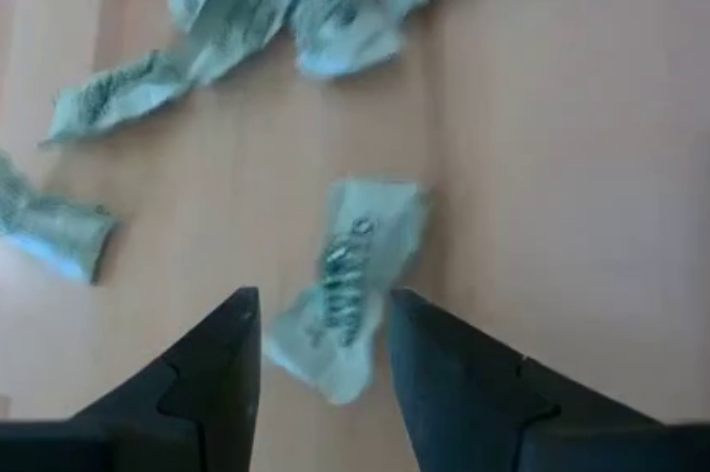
Q: If a robot misplaced the green-white paper packet at (343, 23) onto the pale green packet at (58, 227)'s location, which direction in the image fixes it, right or left?
A: Right.
Q: Measured horizontally, which is nearer the left border of the photo: the pale green packet at (58, 227) or the green-white paper packet at (343, 23)?
A: The pale green packet.
